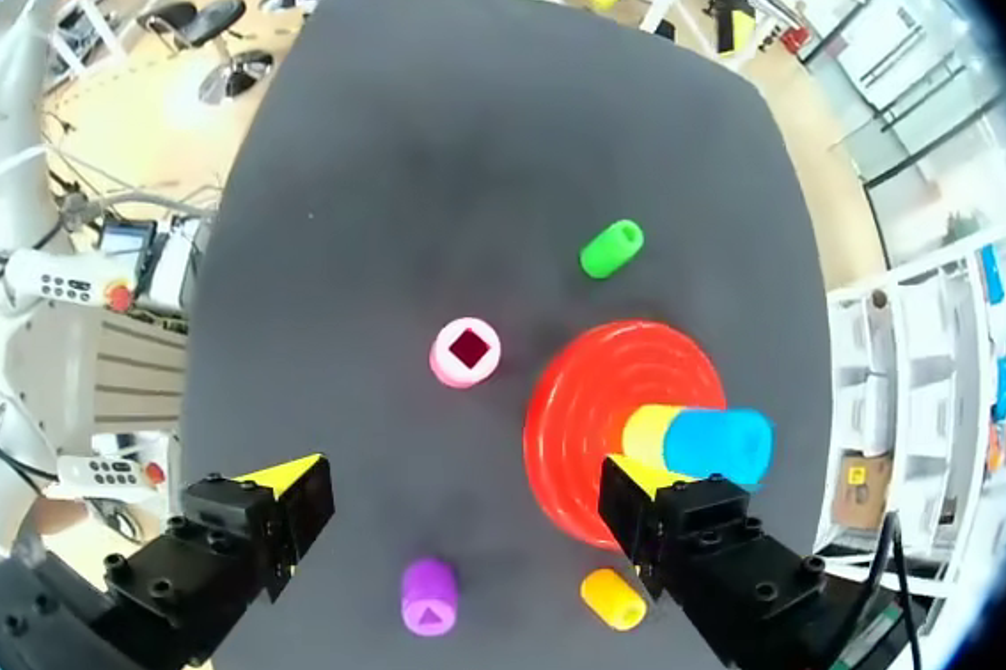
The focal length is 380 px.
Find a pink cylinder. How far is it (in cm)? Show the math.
Position in the image: (467, 346)
Edge pixels: (430, 352), (499, 352)
Size in the image = 499 - 430 = 69 px
Actual size ≈ 3.6 cm
Distance = focal length · actual size / size in the image = 380 · 3.6 / 69 = 19.8 cm
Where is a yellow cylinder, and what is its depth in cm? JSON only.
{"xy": [604, 589], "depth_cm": 21.2}
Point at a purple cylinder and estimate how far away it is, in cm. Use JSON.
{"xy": [426, 580], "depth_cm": 19.8}
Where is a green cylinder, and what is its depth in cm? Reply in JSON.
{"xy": [613, 249], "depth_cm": 23.6}
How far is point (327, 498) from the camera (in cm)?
10.1
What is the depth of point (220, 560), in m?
0.047
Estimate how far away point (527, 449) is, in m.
0.239
